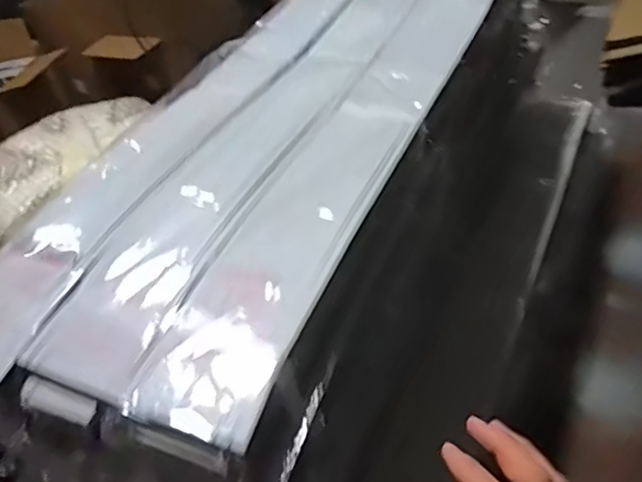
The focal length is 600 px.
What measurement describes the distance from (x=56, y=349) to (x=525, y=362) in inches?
27.51

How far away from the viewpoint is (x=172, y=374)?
0.425 m

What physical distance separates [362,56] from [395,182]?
0.285 m

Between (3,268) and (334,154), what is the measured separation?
0.330 metres

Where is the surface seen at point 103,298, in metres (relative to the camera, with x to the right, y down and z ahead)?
(-0.181, 0.047, 0.494)

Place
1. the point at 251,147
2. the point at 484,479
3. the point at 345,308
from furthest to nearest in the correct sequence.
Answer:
the point at 251,147, the point at 345,308, the point at 484,479

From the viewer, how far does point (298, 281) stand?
1.571ft

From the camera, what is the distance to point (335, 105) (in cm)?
70.4

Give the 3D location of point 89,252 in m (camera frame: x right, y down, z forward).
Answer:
(-0.212, 0.010, 0.543)

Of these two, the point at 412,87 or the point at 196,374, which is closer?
the point at 196,374

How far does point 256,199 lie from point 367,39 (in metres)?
0.385

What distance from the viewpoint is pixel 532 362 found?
92.9 cm

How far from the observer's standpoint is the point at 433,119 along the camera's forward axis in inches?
26.96

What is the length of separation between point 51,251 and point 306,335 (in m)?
0.255

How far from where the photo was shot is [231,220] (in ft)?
1.763

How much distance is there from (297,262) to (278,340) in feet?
0.266

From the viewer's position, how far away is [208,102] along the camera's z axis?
741 mm

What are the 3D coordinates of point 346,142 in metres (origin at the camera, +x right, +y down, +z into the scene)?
(0.026, -0.102, 0.633)

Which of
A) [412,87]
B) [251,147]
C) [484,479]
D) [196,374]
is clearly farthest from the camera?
[412,87]

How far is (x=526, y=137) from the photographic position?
3.555 ft

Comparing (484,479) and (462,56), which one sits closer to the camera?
(484,479)

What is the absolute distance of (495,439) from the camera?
0.367 m

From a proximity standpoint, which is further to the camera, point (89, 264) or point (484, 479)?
point (89, 264)
